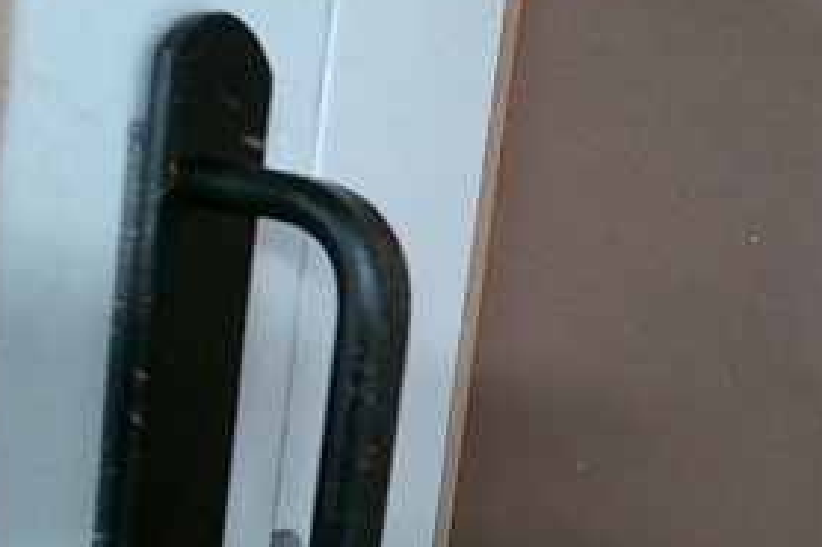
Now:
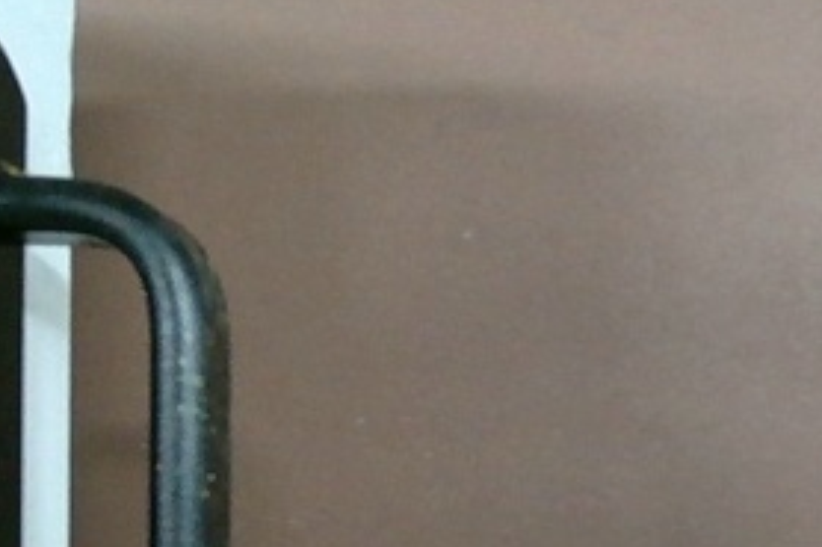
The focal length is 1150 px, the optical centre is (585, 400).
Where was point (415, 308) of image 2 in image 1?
out of view
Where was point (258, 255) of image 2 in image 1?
out of view
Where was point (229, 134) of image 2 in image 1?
out of view
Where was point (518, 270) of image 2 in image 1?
out of view
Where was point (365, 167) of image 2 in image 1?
out of view
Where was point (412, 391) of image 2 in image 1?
out of view
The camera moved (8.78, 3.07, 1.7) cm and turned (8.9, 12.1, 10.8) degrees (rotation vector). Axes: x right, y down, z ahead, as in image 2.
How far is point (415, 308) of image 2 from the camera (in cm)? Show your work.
Same point in image 1: out of view, so can't triangulate
Depth by eye ≈ 29.3 cm
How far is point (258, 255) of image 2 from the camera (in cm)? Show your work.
Same point in image 1: out of view, so can't triangulate
Depth by eye ≈ 29.3 cm
